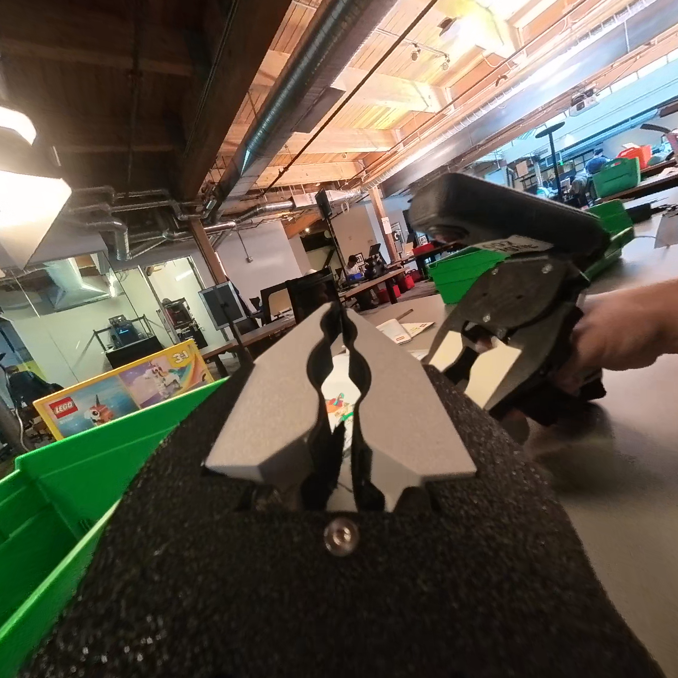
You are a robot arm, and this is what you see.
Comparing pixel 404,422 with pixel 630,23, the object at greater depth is pixel 630,23.
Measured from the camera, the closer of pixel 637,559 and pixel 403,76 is pixel 637,559.
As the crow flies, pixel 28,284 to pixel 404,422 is 6.99 m.
